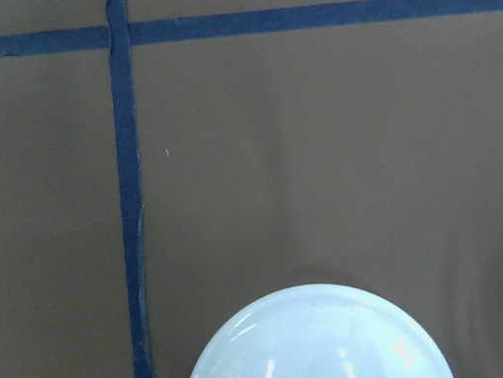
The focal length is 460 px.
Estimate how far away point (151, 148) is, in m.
0.20
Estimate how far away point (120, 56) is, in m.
0.20
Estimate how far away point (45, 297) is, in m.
0.20
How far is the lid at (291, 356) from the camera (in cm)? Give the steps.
Actual span ≈ 9.9 cm
Edges: (199, 356), (443, 356)
Apparent span = 443 − 199 = 244 px
Depth = focal length × actual span / apparent span = 460 × 9.9 / 244 = 18.7 cm
